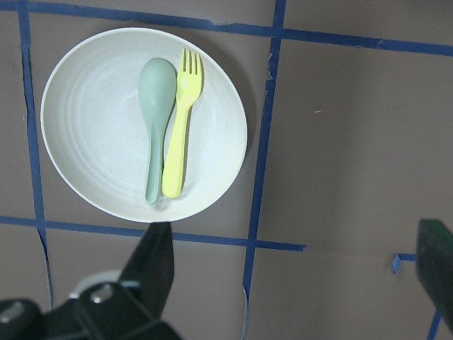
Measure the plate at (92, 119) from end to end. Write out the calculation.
Physical size ~ 19.8 cm
Edges: (41, 125), (246, 125)
Apparent size = 246 - 41 = 205 px
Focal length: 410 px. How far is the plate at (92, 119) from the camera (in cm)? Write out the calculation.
Distance from the camera = focal length * physical size / apparent size = 410 * 19.8 / 205 = 39.6 cm
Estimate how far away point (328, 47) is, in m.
0.392
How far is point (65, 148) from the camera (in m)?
0.413
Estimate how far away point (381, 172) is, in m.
0.436
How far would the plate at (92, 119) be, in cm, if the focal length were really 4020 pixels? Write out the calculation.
Distance from the camera = focal length * physical size / apparent size = 4020 * 19.8 / 205 = 388.3 cm
